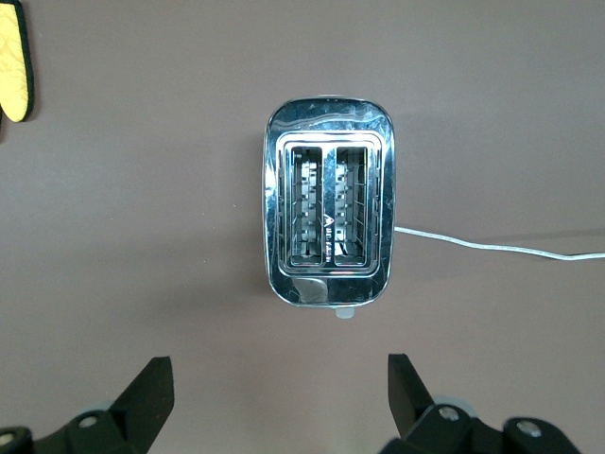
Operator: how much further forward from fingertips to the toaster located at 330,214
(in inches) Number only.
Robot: 11
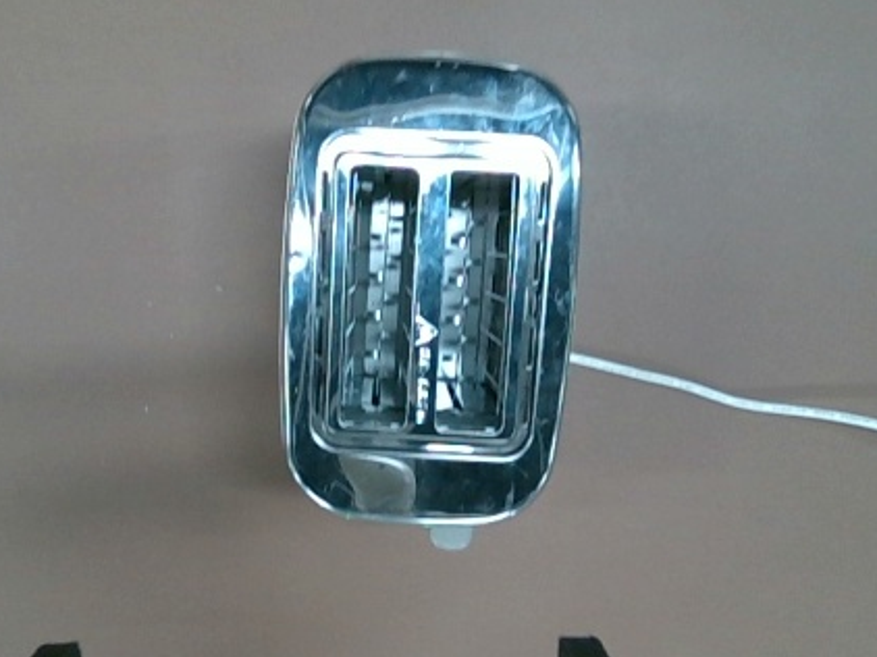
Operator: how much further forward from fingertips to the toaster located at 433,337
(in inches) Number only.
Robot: 11
